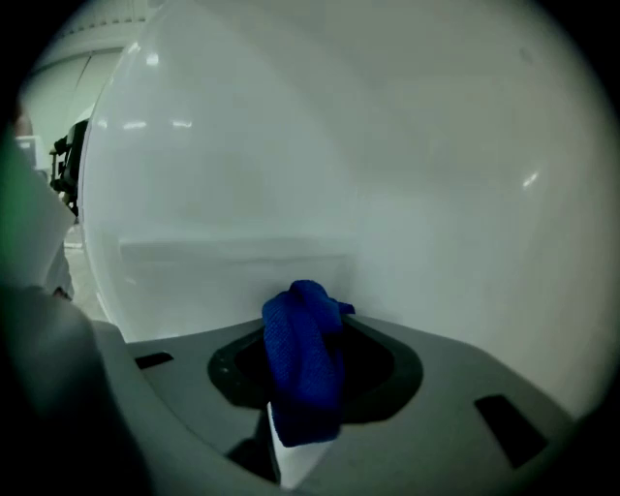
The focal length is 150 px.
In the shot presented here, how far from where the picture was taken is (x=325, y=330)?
7.7 cm

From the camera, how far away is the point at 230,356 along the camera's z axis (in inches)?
1.96

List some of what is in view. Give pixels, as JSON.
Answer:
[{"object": "bunched blue cloth", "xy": [304, 359]}, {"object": "white inner wall", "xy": [291, 145]}]

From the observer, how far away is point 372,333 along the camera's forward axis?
65mm

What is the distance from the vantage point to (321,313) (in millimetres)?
80

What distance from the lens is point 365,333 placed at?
0.215ft

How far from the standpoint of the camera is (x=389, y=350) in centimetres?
5.3
